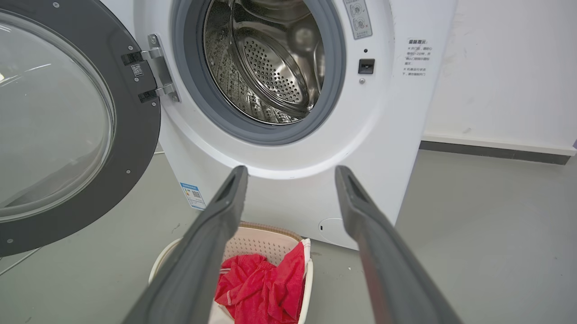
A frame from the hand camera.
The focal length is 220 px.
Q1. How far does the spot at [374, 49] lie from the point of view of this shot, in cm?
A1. 32.1cm

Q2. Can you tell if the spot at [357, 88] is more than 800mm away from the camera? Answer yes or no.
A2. no

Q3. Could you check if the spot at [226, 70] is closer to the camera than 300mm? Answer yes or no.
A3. no

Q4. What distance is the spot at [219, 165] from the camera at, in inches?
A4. 22.2in

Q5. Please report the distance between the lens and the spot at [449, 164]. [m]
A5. 0.856m

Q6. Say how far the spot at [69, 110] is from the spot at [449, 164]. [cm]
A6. 112.0cm

